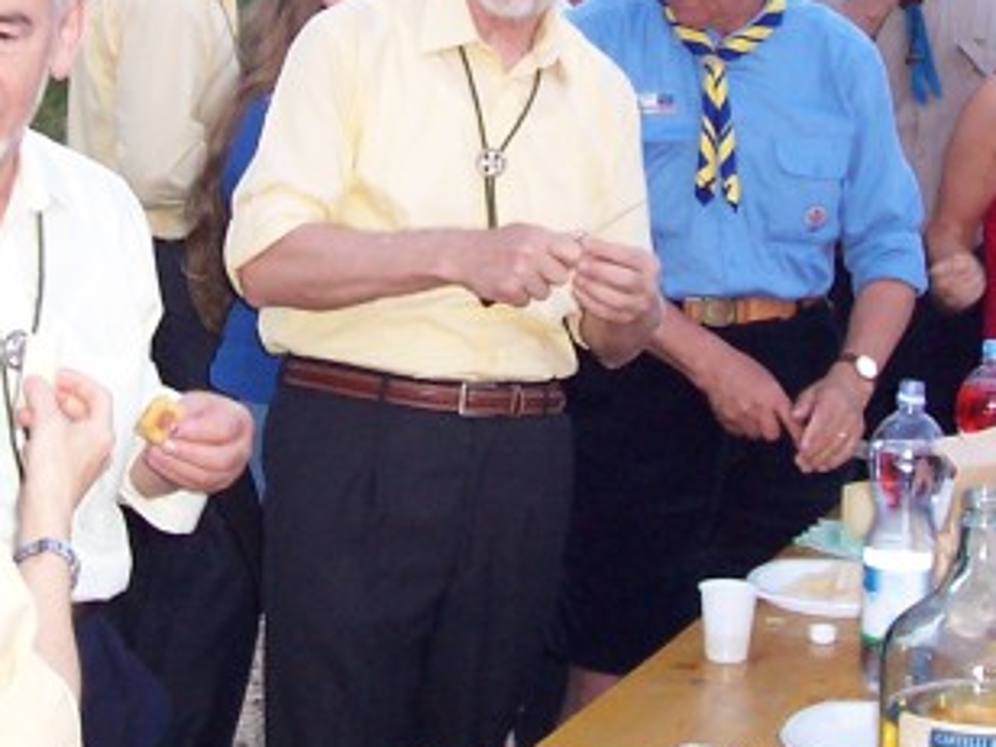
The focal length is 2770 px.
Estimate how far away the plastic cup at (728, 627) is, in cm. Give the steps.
Opposite edges: (727, 578), (727, 667)
Real size: about 10.0 cm
Size in pixels = 667 - 578 = 89 px
Distance from the camera = focal length * real size / size in pixels = 2770 * 10.0 / 89 = 311.2 cm
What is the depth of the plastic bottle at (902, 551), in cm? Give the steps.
Opposite edges: (895, 404), (876, 668)
Real size: about 28.5 cm
Size in pixels = sqrt((895 - 876)^2 + (668 - 404)^2) = 265 px
Distance from the camera = focal length * real size / size in pixels = 2770 * 28.5 / 265 = 297.9 cm
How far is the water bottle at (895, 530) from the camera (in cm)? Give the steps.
Opposite edges: (917, 381), (867, 679)
Real size: about 32.6 cm
Size in pixels = sqrt((917 - 867)^2 + (679 - 381)^2) = 302 px
Distance from the camera = focal length * real size / size in pixels = 2770 * 32.6 / 302 = 299.0 cm
